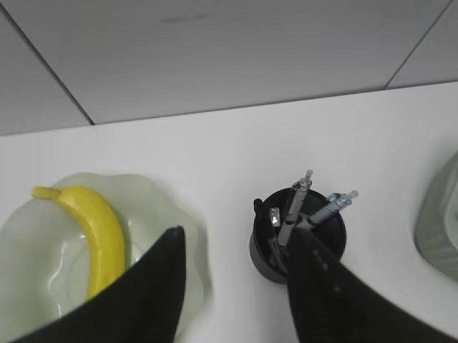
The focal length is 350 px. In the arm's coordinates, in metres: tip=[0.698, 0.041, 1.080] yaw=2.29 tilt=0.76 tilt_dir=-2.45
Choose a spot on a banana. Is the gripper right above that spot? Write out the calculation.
Banana: pixel (88, 207)
Spot straight below the gripper: (225, 290)
Offset right in the picture ~ -0.151 m
Offset up in the picture ~ 0.083 m
Picture right, in the arm's axes = (cos(yaw), sin(yaw)) = (cos(2.29), sin(2.29)) = (-0.659, 0.752)
Picture up, in the arm's axes = (-sin(yaw), cos(yaw)) = (-0.752, -0.659)
Move = offset right * picture right + offset up * picture up = -0.151 * (-0.659, 0.752) + 0.083 * (-0.752, -0.659) = (0.037, -0.168) m
Target = tip + move = (0.698, 0.041) + (0.037, -0.168) = (0.735, -0.127) m
Length of the move = sqrt(0.037**2 + (-0.168)**2) = 0.172 m
Lined up (within 0.02 m)? 0.172 >= 0.02, so no
